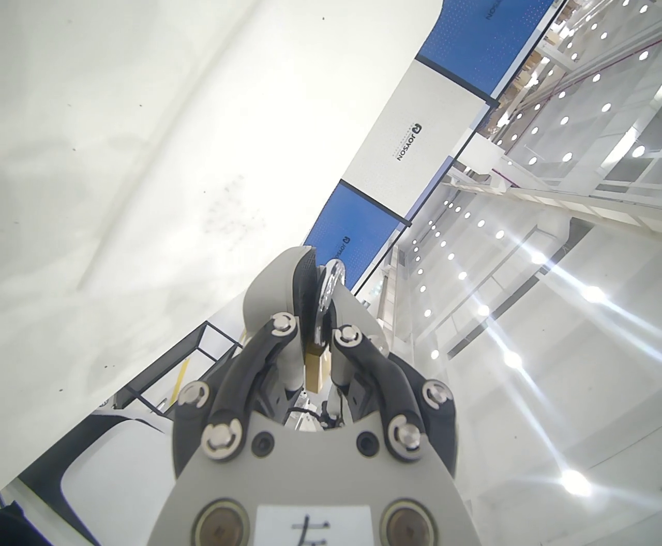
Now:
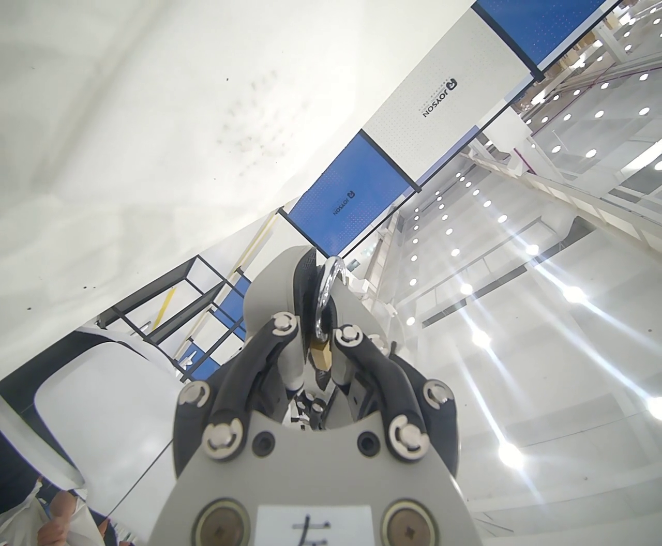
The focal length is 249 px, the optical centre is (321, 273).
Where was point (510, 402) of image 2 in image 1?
[562, 423]
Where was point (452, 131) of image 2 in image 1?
[427, 167]
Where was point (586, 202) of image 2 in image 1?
[576, 202]
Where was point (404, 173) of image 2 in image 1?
[391, 211]
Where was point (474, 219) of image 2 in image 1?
[472, 240]
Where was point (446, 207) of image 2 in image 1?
[442, 234]
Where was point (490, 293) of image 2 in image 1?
[507, 311]
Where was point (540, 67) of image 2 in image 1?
[493, 96]
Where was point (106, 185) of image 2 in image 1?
[122, 281]
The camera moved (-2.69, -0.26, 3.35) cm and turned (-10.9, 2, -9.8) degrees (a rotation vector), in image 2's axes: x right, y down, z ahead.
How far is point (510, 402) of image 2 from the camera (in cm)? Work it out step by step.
Same point in image 1: (562, 423)
Lens distortion: too large to triangulate
Depth by eye ≈ 655.4 cm
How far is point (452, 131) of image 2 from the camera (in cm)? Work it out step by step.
Same point in image 1: (427, 167)
Lens distortion: small
With the camera's turn undone = (427, 167) rotated by (10.9, -2, 9.8) degrees = (449, 130)
Disparity in x = 449 - 452 = -3 px, too small to triangulate
Depth by eye ≈ 239.2 cm
